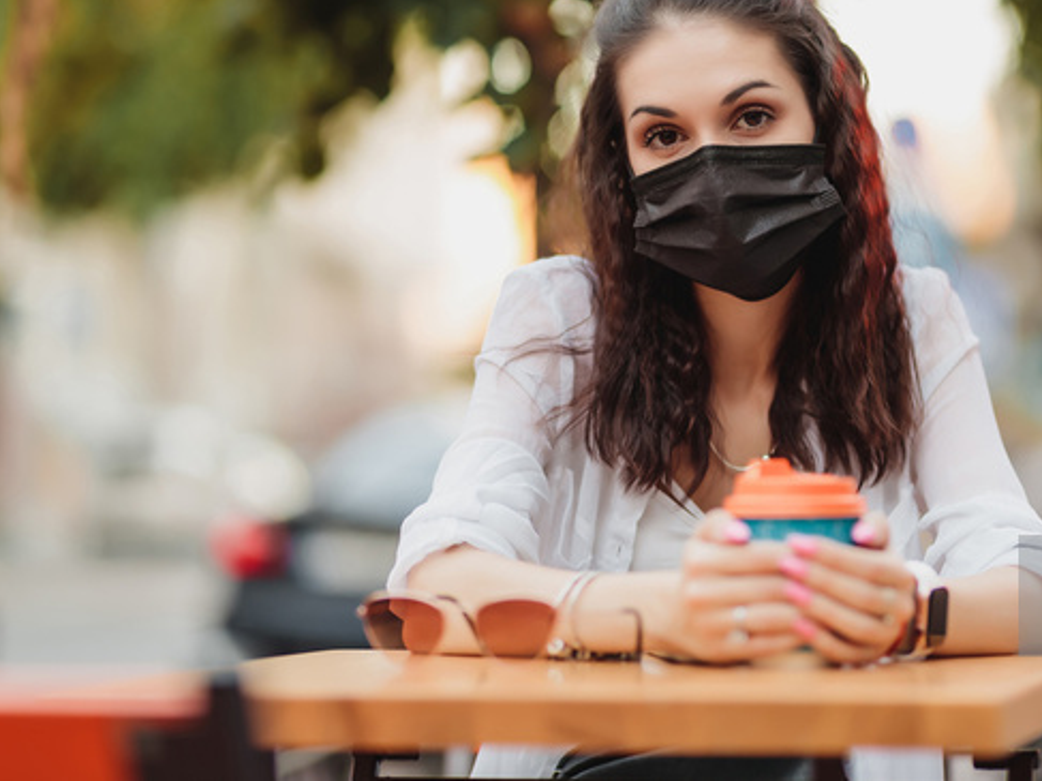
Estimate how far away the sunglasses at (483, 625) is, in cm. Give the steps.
Edge pixels: (362, 621), (640, 632)
Actual span: about 31.3 cm
Span in pixels = sqrt((640 - 362)^2 + (632 - 621)^2) = 278 px
Focal length: about 1760 px
Depth = focal length * actual span / span in pixels = 1760 * 31.3 / 278 = 198.2 cm
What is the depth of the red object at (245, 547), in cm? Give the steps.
Edge pixels: (212, 550), (288, 550)
Actual span: about 29.5 cm
Span in pixels = 288 - 212 = 76 px
Depth = focal length * actual span / span in pixels = 1760 * 29.5 / 76 = 683.2 cm
